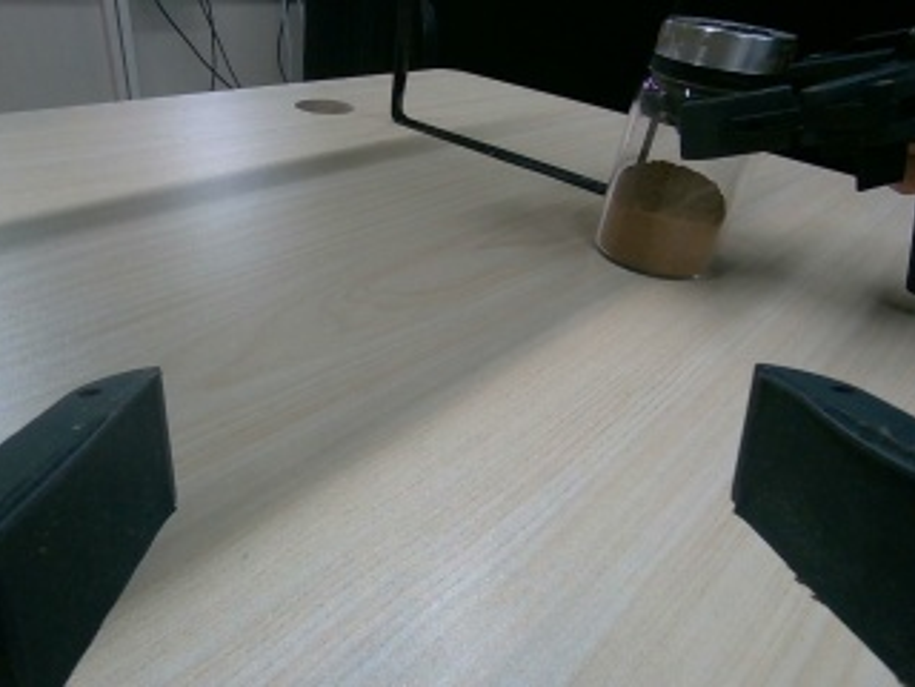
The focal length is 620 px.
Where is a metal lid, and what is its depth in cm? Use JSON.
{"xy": [730, 47], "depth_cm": 24.3}
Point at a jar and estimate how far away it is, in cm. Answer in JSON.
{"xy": [670, 193], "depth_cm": 28.0}
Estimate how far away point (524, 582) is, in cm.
15.0
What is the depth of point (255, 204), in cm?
33.2
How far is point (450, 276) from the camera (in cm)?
28.2
